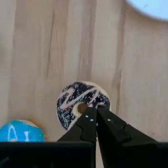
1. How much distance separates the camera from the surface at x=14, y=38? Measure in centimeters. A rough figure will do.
26 centimeters.
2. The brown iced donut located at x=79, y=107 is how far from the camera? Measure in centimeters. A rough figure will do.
I'd say 22 centimeters.
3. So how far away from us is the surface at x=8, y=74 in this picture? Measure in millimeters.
Its depth is about 256 millimeters.
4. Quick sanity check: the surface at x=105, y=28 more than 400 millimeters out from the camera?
No
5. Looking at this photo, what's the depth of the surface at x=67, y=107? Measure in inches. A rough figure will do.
It's roughly 9 inches from the lens.
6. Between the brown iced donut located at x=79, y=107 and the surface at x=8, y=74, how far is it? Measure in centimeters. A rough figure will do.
Somewhere around 14 centimeters.
